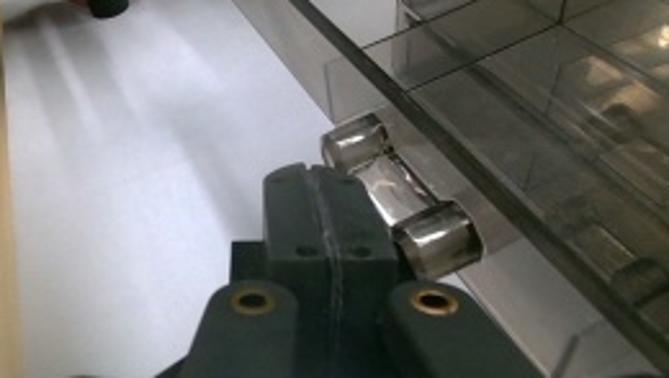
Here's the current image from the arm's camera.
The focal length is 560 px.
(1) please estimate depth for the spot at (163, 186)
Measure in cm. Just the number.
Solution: 22.0
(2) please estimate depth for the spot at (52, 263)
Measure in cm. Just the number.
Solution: 19.7
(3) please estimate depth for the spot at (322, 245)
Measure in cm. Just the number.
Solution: 8.4
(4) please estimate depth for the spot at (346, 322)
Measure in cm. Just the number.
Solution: 8.1
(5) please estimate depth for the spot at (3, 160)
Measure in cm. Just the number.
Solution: 26.0
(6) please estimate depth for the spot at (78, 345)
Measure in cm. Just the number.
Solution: 17.3
